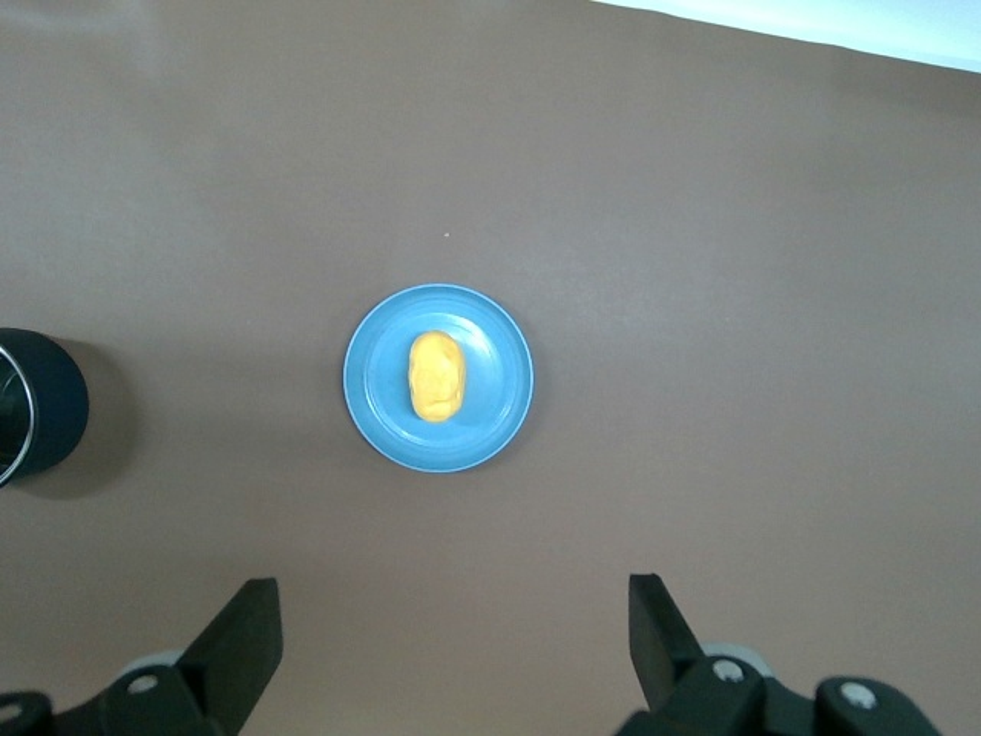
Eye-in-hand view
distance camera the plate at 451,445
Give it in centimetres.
Depth: 63.6 cm.
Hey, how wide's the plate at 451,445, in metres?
It measures about 0.197 m.
